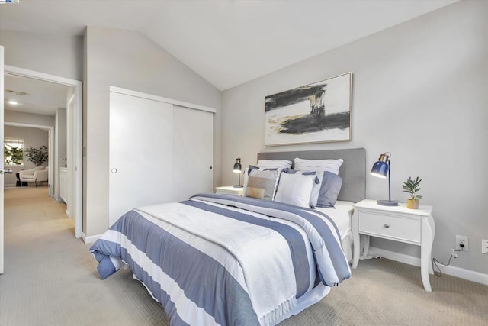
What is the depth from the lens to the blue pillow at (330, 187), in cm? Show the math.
Opposite edges: (333, 173), (326, 207)
Real size parallel to the image plane ≈ 36.8 cm
Size in pixels = √((333 − 326)² + (207 − 173)²) = 35 px
Focal length ≈ 230 px
Distance = focal length × real size / size in pixels = 230 × 36.8 / 35 = 241.8 cm
